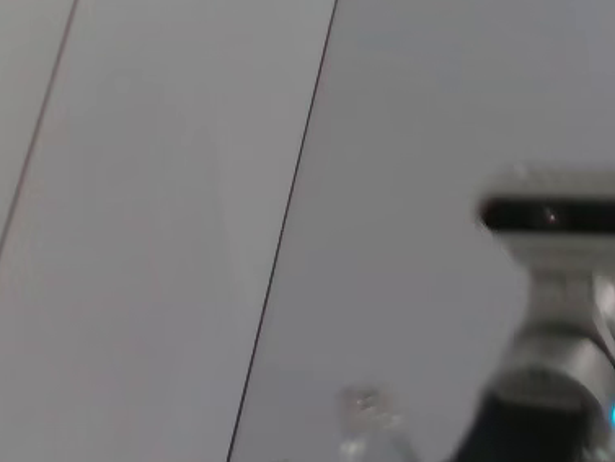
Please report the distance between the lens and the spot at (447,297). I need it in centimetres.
96.6 cm.
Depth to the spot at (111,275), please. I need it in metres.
0.748 m.
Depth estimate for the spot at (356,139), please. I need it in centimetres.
102.6 cm.
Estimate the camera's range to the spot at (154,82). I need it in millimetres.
760 mm.
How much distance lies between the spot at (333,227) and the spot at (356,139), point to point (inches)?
3.8 in.
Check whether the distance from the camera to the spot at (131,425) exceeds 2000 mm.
No.
